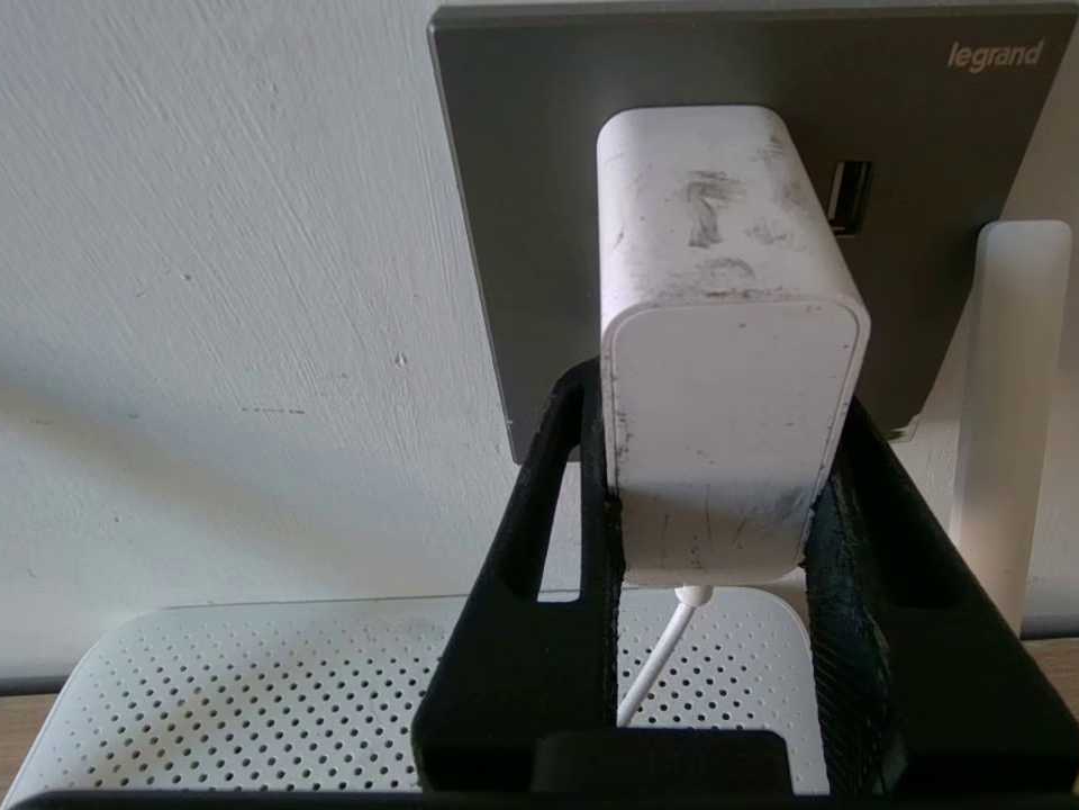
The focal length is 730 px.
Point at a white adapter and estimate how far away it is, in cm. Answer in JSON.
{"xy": [735, 316], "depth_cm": 8.3}
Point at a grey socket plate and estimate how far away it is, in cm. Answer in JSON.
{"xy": [541, 65], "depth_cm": 10.3}
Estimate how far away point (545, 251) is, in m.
0.125
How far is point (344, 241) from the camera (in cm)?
13.4
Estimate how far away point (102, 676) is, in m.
0.213
